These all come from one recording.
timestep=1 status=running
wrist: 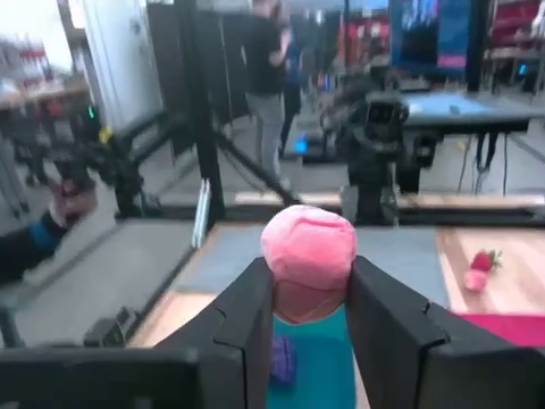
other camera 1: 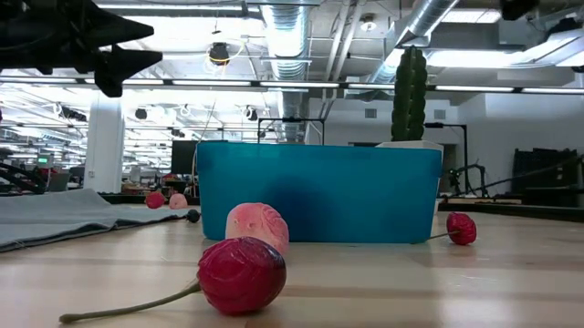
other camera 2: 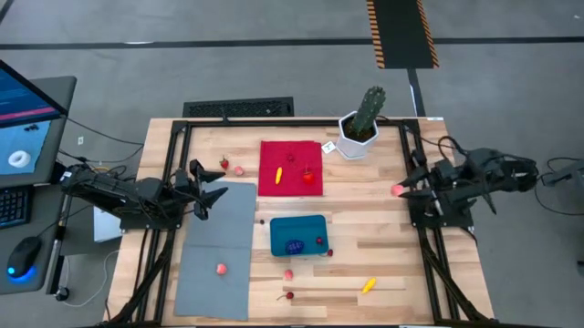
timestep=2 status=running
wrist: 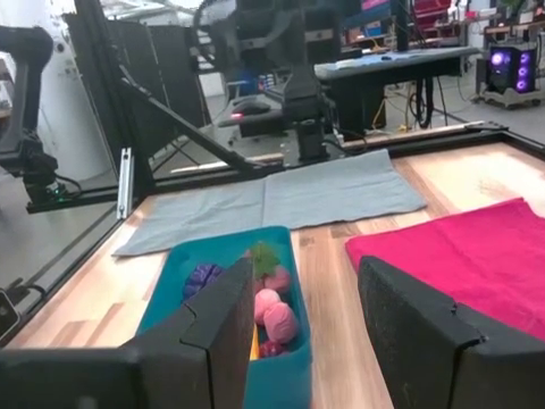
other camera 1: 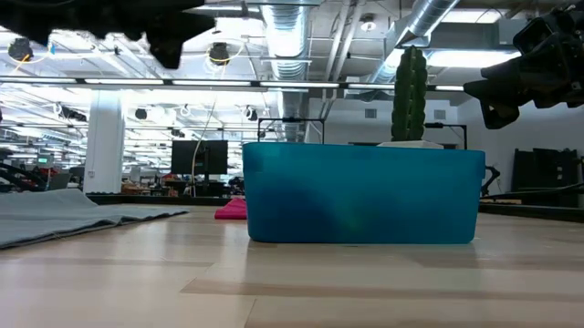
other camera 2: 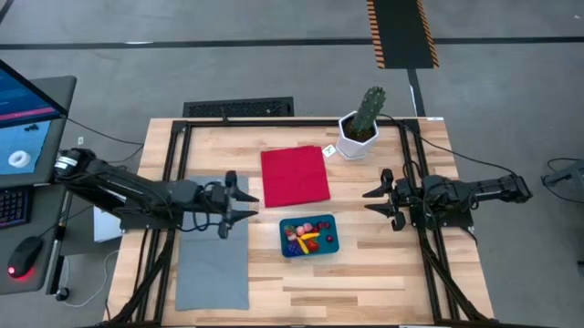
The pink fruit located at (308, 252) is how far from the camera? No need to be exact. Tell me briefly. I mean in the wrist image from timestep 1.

About 10 centimetres from the camera.

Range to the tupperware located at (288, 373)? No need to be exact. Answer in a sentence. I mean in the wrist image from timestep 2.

It's roughly 23 centimetres from the lens.

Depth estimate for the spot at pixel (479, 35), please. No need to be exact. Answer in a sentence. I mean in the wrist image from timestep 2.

The spot at pixel (479, 35) sits about 443 centimetres away.

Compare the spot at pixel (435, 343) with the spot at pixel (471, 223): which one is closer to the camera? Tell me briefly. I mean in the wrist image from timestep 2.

the spot at pixel (435, 343)

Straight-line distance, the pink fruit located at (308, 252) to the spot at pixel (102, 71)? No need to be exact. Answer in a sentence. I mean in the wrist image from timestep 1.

I'd say 432 centimetres.

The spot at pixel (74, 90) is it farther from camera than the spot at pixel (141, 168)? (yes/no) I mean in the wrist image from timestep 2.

yes

